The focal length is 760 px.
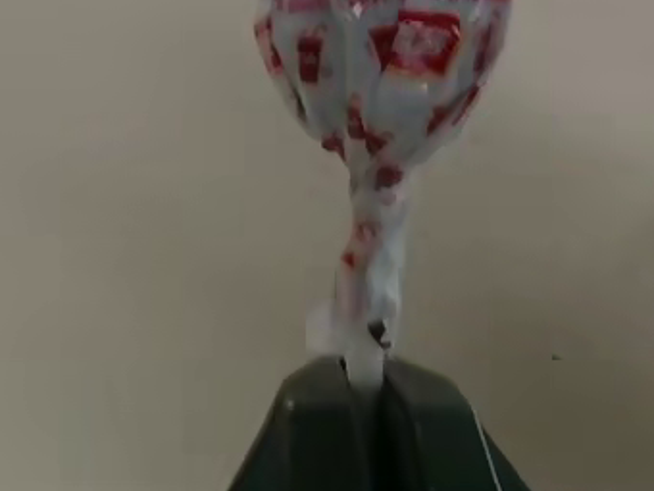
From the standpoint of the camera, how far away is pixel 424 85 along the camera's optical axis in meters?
0.09

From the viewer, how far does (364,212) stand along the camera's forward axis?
0.09 metres

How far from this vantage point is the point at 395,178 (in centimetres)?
9.3

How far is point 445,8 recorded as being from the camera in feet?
0.29

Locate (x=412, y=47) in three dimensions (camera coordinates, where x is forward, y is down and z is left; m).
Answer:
(0.089, -0.022, -0.010)

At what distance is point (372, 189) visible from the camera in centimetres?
9.3

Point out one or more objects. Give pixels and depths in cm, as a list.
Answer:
- pink lollipop (383,25): 8.9 cm

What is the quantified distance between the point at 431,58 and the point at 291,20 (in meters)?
0.02

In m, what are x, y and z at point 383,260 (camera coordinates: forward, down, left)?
(0.093, 0.002, -0.007)

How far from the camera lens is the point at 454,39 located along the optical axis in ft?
0.29

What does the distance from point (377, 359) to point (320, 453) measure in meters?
0.02

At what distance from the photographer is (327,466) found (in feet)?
0.21

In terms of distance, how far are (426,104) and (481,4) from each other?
1.3 cm

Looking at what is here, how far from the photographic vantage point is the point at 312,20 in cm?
9.1
